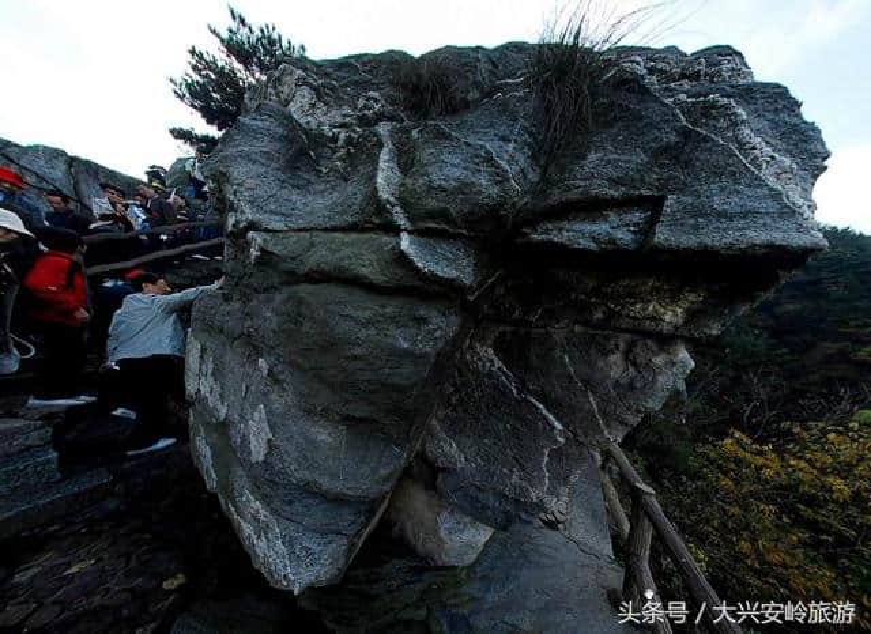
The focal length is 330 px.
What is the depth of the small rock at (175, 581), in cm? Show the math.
Edge pixels: (162, 588), (186, 577)
Actual span ≈ 18.4 cm
Span in pixels = √((186 - 162)² + (588 - 577)²) = 26 px
Depth = focal length × actual span / span in pixels = 330 × 18.4 / 26 = 233.5 cm
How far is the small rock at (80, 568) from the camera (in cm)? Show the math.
Edge pixels: (62, 575), (95, 560)
Actual span ≈ 25.9 cm
Span in pixels = √((95 - 62)² + (575 - 560)²) = 36 px
Depth = focal length × actual span / span in pixels = 330 × 25.9 / 36 = 237.4 cm
